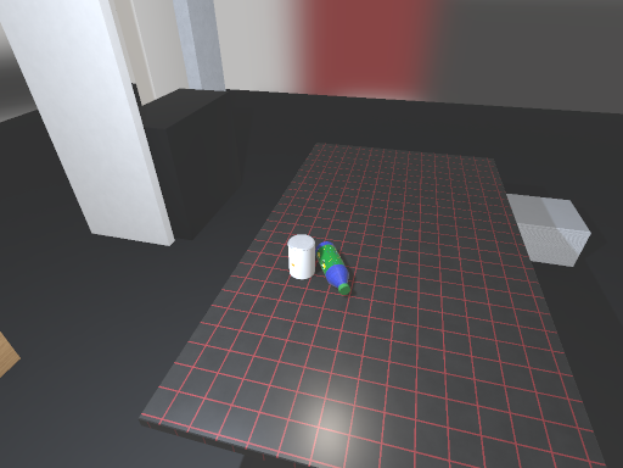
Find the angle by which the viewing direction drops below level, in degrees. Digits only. 35
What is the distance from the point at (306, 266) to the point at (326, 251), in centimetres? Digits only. 7.9
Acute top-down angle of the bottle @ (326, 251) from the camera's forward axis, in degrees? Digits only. 15
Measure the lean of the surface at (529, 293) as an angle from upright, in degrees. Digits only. 90
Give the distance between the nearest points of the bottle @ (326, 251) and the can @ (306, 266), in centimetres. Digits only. 1.3
